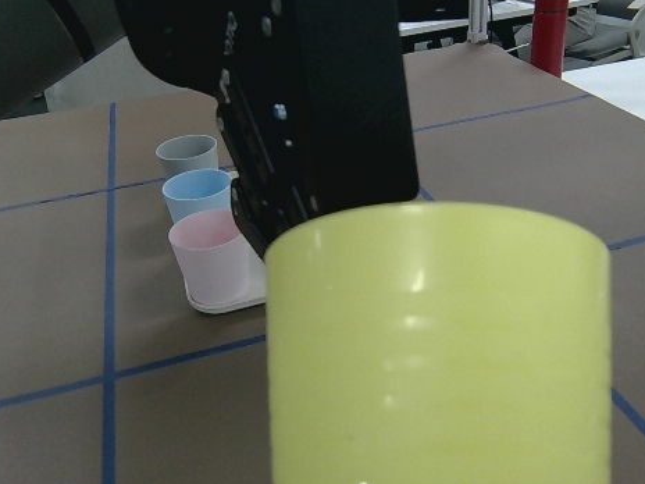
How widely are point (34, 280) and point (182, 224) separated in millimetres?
217

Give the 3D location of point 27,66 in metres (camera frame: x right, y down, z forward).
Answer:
(-0.127, -0.076, 0.278)

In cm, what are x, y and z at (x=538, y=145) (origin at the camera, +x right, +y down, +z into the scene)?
(31.9, -14.3, 93.4)

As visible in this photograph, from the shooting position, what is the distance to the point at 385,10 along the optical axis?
15.9 cm

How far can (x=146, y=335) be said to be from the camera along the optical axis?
64.5cm

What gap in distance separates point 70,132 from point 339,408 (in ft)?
3.75

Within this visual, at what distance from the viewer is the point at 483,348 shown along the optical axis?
0.365ft

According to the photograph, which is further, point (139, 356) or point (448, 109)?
point (448, 109)

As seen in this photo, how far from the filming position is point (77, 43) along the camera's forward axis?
0.929 ft

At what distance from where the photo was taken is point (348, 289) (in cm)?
11.6

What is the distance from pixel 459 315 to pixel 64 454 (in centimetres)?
50.3

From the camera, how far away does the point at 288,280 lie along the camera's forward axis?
126 millimetres

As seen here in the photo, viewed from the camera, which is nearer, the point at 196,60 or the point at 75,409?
the point at 196,60

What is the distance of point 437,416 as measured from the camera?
0.363 ft

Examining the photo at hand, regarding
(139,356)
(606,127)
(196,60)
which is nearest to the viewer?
(196,60)

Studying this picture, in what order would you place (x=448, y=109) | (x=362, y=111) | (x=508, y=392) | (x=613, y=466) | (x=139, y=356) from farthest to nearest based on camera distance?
(x=448, y=109), (x=139, y=356), (x=613, y=466), (x=362, y=111), (x=508, y=392)

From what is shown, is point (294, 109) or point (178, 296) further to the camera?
point (178, 296)

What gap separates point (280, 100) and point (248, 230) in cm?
8.3

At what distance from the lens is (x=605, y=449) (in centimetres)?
12.6

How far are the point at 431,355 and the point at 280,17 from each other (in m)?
0.10

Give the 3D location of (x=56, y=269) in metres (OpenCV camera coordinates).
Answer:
(-0.311, 0.031, 0.766)

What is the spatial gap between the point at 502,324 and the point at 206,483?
0.43 m

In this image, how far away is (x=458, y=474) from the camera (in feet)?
0.36
